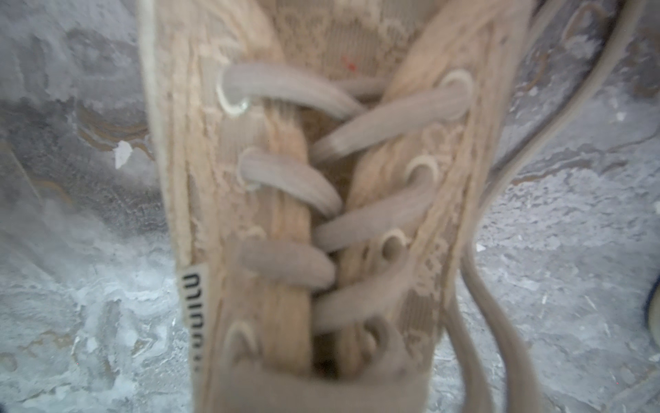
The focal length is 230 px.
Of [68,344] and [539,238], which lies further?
[68,344]

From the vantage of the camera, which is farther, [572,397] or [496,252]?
[572,397]

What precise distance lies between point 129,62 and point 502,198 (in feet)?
0.548

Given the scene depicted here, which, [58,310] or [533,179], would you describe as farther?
[58,310]

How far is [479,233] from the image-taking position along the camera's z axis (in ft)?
0.353

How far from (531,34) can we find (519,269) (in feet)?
0.309

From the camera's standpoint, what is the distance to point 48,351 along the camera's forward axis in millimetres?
139

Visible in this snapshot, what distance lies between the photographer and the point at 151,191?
10.8cm

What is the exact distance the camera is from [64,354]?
0.139m

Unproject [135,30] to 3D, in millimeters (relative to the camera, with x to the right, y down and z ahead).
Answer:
(-71, -63, 90)

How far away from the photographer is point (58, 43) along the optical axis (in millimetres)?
92

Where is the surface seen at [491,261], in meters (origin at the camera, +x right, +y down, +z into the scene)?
(0.085, 0.026, 0.111)

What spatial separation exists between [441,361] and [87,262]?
0.197 m

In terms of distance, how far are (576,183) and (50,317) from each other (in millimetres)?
276

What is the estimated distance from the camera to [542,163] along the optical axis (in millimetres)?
98

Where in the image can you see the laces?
[285, 264]

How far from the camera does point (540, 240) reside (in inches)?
4.24

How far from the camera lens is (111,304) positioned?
128 millimetres
